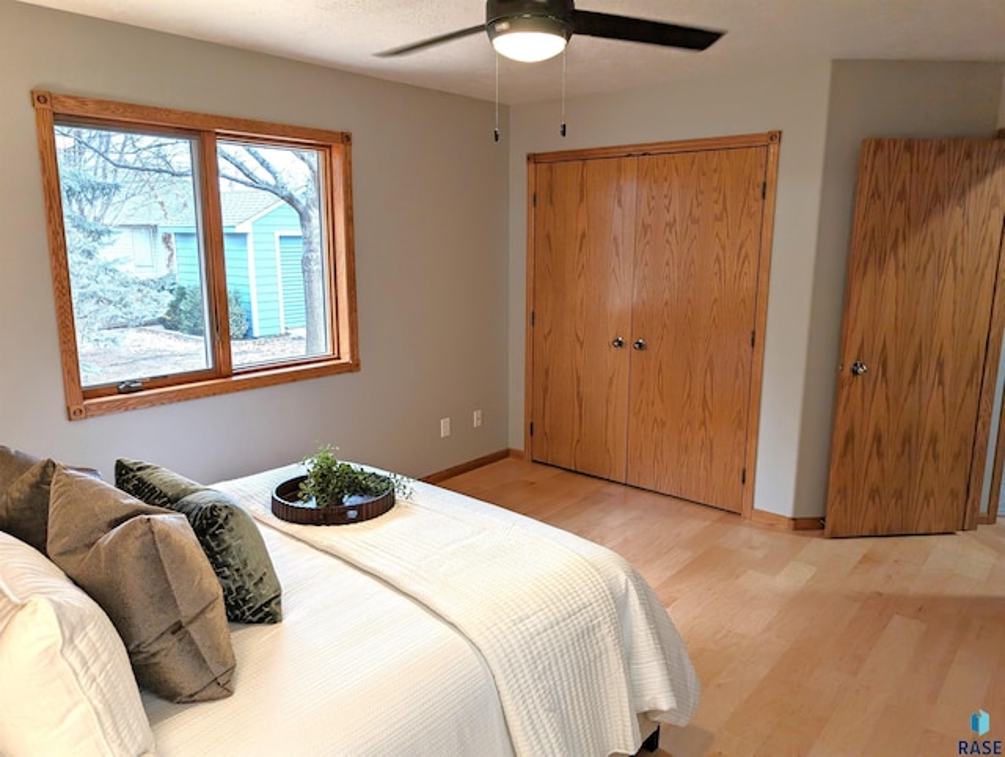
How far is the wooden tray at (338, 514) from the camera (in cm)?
217.6
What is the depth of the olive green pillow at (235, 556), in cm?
160.1
